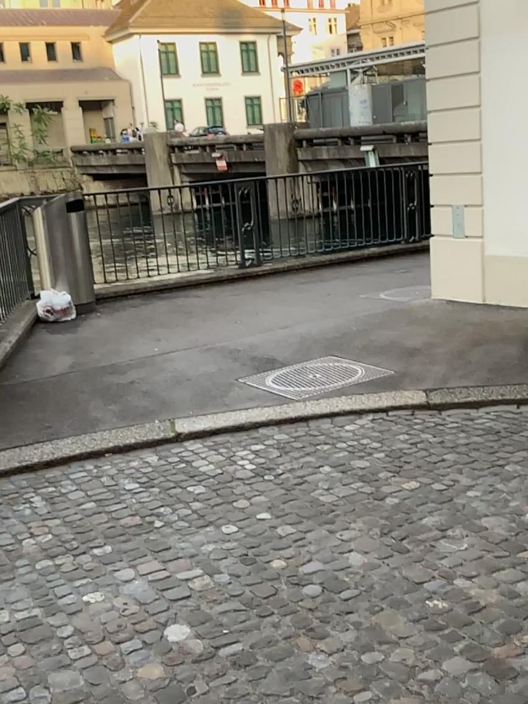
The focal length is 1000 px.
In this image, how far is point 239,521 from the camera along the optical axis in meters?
4.39

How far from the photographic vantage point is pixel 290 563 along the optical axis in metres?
3.84

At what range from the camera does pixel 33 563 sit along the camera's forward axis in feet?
13.8

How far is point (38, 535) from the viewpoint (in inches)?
179

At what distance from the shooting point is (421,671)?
2901mm

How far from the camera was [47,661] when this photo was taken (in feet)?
10.8

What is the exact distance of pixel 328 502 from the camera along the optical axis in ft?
14.6

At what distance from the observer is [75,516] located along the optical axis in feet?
15.6
